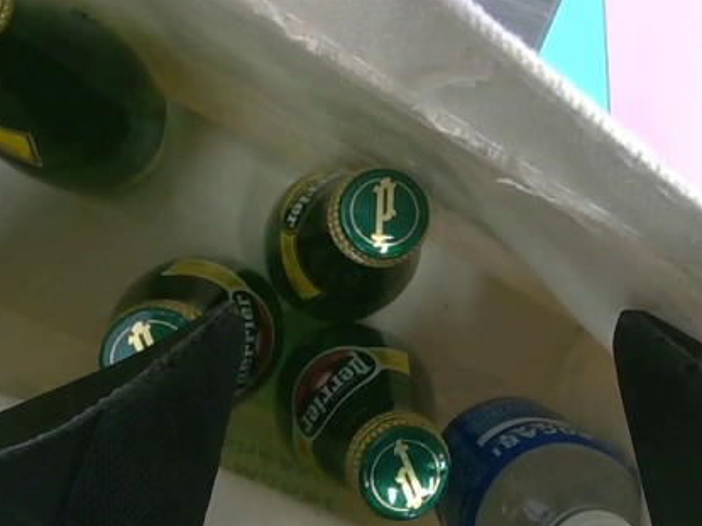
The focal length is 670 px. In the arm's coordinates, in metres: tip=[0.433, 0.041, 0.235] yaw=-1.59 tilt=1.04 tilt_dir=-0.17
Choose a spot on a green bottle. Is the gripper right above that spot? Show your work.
Green bottle: pixel (54, 93)
Where the gripper would land: (360, 327)
Gap right in the picture ~ -0.110 m
Gap up in the picture ~ 0.079 m
Picture right, in the arm's axes = (cos(yaw), sin(yaw)) = (cos(-1.59), sin(-1.59)) = (-0.019, -1.000)
Picture up, in the arm's axes = (-sin(yaw), cos(yaw)) = (1.000, -0.019)
Move = gap right * picture right + gap up * picture up = -0.110 * (-0.019, -1.000) + 0.079 * (1.000, -0.019) = (0.081, 0.108) m
New position = tip + move = (0.433, 0.041) + (0.081, 0.108) = (0.514, 0.149) m
Distance to move = sqrt(0.081**2 + 0.108**2) = 0.135 m
Lined up (within 0.02 m)? 0.135 >= 0.02, so no
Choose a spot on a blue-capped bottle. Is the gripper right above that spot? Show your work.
Blue-capped bottle: pixel (540, 506)
Where the gripper would land: (360, 327)
Gap right in the picture ~ 0.045 m
Gap up in the picture ~ -0.054 m
Picture right, in the arm's axes = (cos(yaw), sin(yaw)) = (cos(-1.59), sin(-1.59)) = (-0.019, -1.000)
Picture up, in the arm's axes = (-sin(yaw), cos(yaw)) = (1.000, -0.019)
Move = gap right * picture right + gap up * picture up = 0.045 * (-0.019, -1.000) + (-0.054) * (1.000, -0.019) = (-0.055, -0.044) m
New position = tip + move = (0.433, 0.041) + (-0.055, -0.044) = (0.378, -0.003) m
Distance to move = sqrt((-0.055)**2 + (-0.044)**2) = 0.070 m
Lined up (within 0.02 m)? 0.070 >= 0.02, so no
